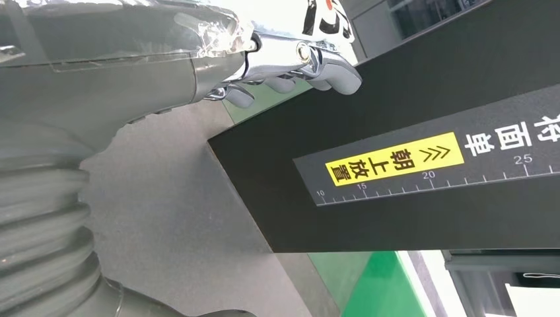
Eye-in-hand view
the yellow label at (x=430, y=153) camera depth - 15.9 centimetres
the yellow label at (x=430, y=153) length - 8.1 centimetres
